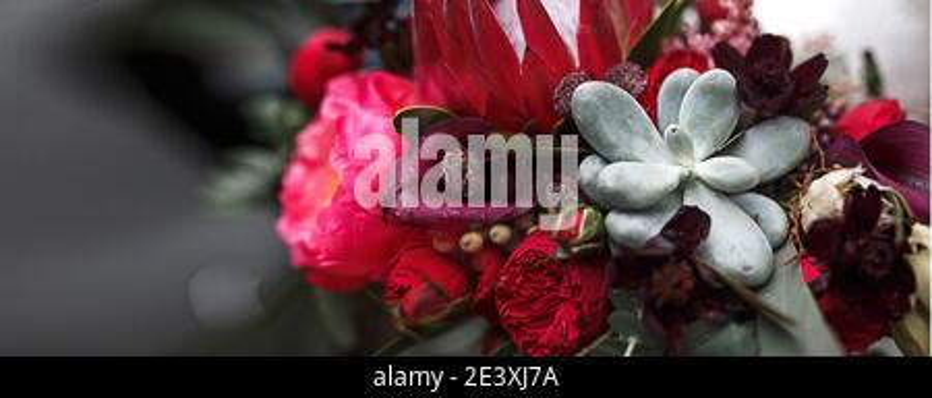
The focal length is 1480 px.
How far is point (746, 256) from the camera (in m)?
0.545
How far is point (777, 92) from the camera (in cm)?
57.0
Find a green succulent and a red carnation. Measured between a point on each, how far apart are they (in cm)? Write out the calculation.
Green succulent: pixel (690, 168), depth ~ 56.2 cm
Red carnation: pixel (551, 299), depth ~ 58.0 cm
Gap in the image plane ~ 7.2 cm
Depth gap = 58.0 - 56.2 = 1.8 cm
Total distance = sqrt(gap in the image plane**2 + depth gap**2) = sqrt(7.2**2 + 1.8**2) = 7.4 cm
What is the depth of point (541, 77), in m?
0.595
